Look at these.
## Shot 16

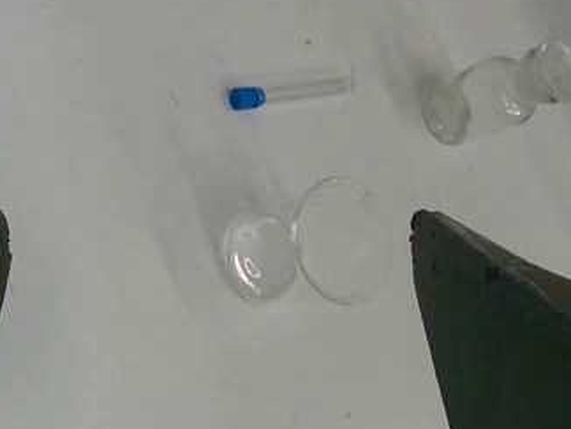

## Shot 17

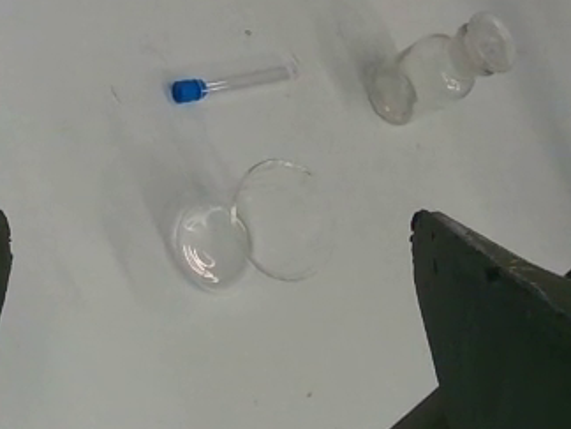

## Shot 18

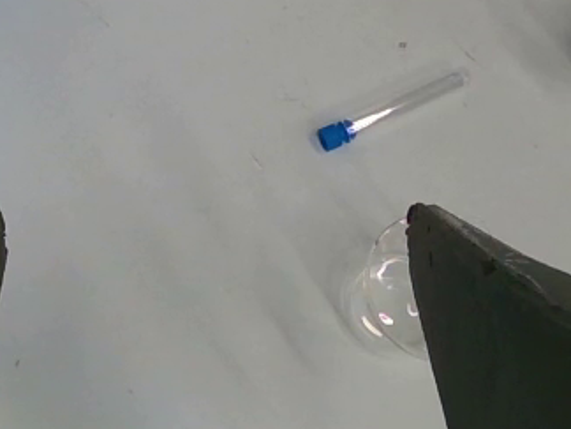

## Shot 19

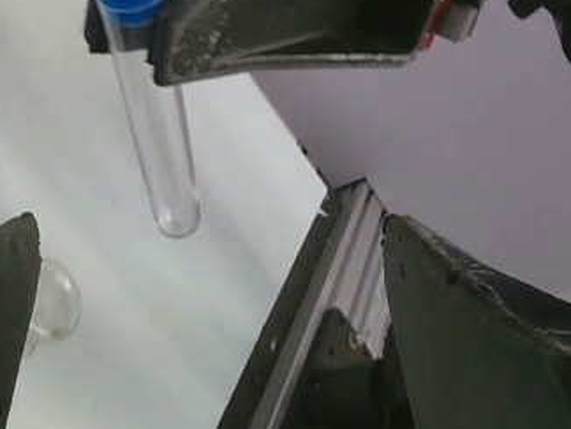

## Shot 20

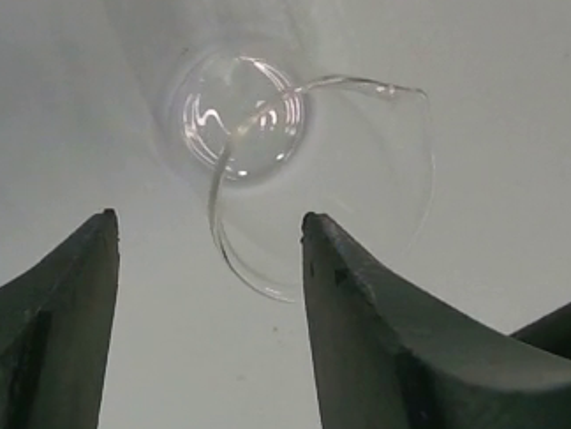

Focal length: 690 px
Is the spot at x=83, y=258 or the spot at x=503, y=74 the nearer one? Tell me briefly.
The spot at x=83, y=258, it seems.

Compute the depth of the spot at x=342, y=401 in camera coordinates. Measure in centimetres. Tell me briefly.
About 10.2 centimetres from the camera.

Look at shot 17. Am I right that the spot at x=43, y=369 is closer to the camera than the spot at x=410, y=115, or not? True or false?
True

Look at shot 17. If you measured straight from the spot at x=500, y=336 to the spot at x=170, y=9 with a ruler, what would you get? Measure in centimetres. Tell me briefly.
Roughly 33.5 centimetres.

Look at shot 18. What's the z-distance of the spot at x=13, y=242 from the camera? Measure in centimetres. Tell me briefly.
Depth: 33.7 centimetres.

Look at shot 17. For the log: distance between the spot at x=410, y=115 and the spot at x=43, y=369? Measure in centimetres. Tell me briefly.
About 28.4 centimetres apart.

